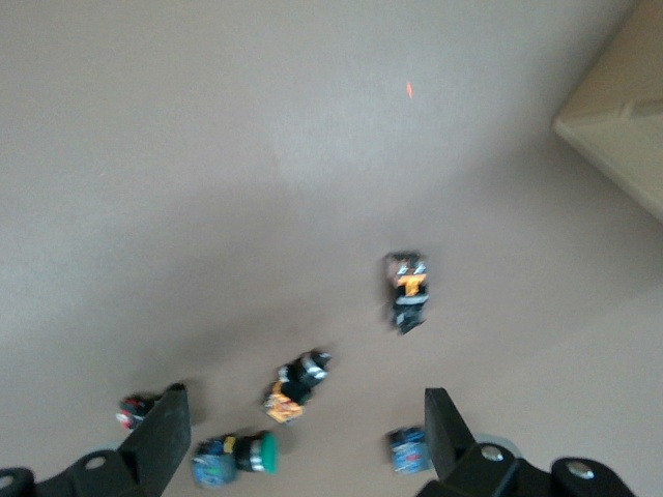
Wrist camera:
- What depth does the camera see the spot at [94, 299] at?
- 37.7 cm
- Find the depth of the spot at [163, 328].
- 38.8 cm
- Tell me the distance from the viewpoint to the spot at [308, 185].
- 37.8 cm
